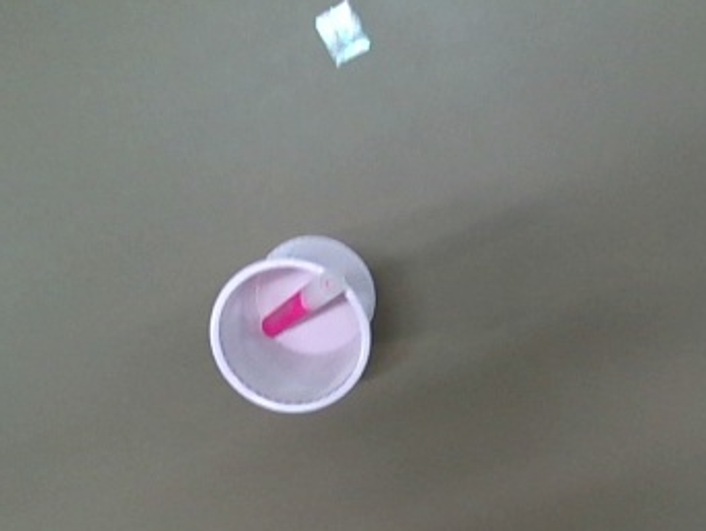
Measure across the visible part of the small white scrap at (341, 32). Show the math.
True span ≈ 3.3 cm
Edges: (328, 8), (356, 58)
Span in the image = √((356 - 328)² + (58 - 8)²) = 57 px
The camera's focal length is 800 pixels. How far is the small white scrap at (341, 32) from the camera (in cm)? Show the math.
Distance from the camera = focal length · true span / span in the image = 800 · 3.3 / 57 = 46.3 cm
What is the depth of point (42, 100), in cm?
49.5
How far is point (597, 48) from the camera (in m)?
0.483
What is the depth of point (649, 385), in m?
0.553
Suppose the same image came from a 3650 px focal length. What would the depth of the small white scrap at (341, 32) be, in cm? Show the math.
Distance from the camera = focal length · true span / span in the image = 3650 · 3.3 / 57 = 211.3 cm
